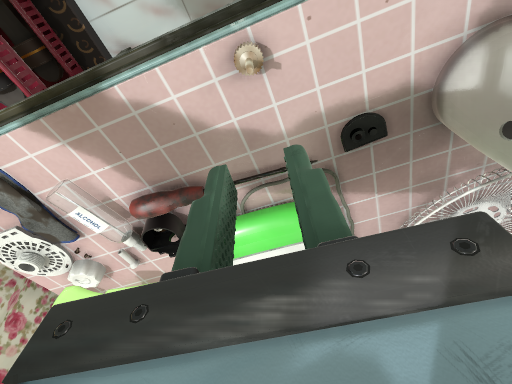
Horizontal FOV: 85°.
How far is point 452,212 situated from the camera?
1.391ft

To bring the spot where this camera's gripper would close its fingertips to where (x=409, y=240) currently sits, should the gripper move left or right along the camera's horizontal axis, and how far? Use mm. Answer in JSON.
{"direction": "right", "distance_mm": 31}

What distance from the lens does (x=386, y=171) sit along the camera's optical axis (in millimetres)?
376

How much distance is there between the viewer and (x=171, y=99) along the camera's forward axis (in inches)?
11.51

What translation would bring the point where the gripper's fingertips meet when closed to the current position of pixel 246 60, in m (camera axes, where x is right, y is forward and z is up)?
(-0.010, 0.095, 0.106)

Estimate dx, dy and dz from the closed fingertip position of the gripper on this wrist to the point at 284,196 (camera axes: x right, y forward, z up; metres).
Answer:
(0.039, 0.244, -0.018)

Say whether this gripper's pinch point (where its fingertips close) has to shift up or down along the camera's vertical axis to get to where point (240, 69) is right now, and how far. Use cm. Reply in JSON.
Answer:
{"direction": "up", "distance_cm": 10.4}

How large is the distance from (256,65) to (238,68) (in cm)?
1.7

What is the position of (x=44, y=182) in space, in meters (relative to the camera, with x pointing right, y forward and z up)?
(-0.271, 0.356, 0.012)

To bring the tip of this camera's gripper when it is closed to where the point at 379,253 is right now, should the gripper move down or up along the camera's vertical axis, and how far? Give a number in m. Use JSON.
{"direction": "down", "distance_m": 0.024}

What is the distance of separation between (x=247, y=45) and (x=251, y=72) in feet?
0.099

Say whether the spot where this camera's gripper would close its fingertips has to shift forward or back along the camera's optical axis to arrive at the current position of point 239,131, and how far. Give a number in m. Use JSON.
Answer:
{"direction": "forward", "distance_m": 0.170}

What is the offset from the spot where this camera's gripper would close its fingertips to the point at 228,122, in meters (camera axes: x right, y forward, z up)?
(-0.033, 0.161, 0.067)

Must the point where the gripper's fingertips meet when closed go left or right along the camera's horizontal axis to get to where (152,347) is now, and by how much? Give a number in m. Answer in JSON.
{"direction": "left", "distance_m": 0.023}

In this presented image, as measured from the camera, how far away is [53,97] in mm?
312

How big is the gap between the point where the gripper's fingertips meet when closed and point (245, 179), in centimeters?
20.7

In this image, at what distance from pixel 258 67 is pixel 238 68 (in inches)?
0.74

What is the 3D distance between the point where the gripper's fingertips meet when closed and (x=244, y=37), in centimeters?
16.9

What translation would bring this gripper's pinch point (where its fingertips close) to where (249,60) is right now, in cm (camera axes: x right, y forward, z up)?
(-0.8, 9.3, 10.5)

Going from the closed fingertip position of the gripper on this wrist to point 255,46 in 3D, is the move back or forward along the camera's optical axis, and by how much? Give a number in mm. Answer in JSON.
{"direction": "forward", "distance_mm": 99}
